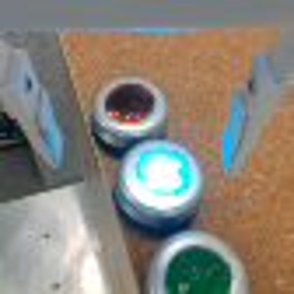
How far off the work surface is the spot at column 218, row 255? about 4.0cm
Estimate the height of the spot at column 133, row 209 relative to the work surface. about 3.1cm
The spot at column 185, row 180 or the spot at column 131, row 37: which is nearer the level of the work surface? the spot at column 131, row 37
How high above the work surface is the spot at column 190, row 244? about 3.7cm
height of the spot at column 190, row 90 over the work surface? about 0.0cm
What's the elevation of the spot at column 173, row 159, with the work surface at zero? about 4.4cm
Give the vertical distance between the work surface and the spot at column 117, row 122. about 3.8cm
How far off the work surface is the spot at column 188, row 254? about 4.1cm
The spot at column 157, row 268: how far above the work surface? about 3.5cm
